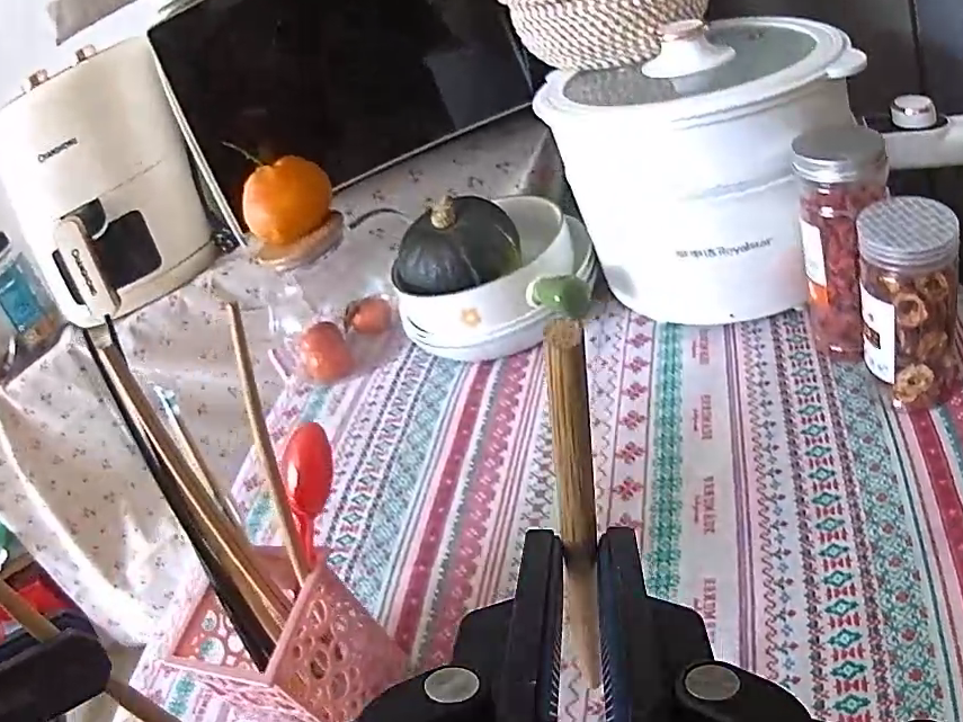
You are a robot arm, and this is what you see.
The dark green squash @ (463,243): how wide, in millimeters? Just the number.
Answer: 97
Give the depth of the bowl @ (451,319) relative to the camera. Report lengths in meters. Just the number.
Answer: 0.516
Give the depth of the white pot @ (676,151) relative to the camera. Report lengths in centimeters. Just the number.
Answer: 40.7
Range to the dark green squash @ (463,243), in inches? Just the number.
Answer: 20.5
